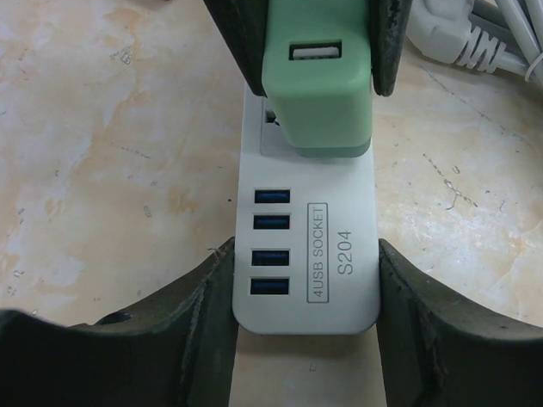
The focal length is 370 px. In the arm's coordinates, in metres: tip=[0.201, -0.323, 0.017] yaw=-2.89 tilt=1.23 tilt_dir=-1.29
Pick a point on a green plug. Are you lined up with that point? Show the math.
Green plug: pixel (316, 70)
Where the gripper would land if lowered vertically: (308, 248)
Gap right in the image ≈ 0.009 m
Gap up in the image ≈ 0.023 m
Image right, in the arm's axes = (cos(yaw), sin(yaw)) = (cos(-2.89), sin(-2.89)) = (-0.969, -0.249)
Image up, in the arm's axes = (-sin(yaw), cos(yaw)) = (0.249, -0.969)
Move = gap right × image right + gap up × image up = 0.009 × (-0.969, -0.249) + 0.023 × (0.249, -0.969) = (-0.003, -0.025) m
Target = tip + move = (0.201, -0.323) + (-0.003, -0.025) = (0.198, -0.348) m
Distance to move = √((-0.003)² + (-0.025)²) = 0.025 m
Lined up (within 0.02 m)? 0.025 ≥ 0.02, so no
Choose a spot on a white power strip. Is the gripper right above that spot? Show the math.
White power strip: pixel (305, 262)
Where the gripper would land if lowered vertically: (308, 248)
Gap right in the image ≈ 0.002 m
Gap up in the image ≈ -0.010 m
Image right, in the arm's axes = (cos(yaw), sin(yaw)) = (cos(-2.89), sin(-2.89)) = (-0.969, -0.249)
Image up, in the arm's axes = (-sin(yaw), cos(yaw)) = (0.249, -0.969)
Move = gap right × image right + gap up × image up = 0.002 × (-0.969, -0.249) + (-0.010) × (0.249, -0.969) = (-0.004, 0.009) m
Target = tip + move = (0.201, -0.323) + (-0.004, 0.009) = (0.197, -0.314) m
Distance to move = √((-0.004)² + 0.009²) = 0.010 m
Lined up (within 0.02 m)? 0.010 < 0.02, so yes
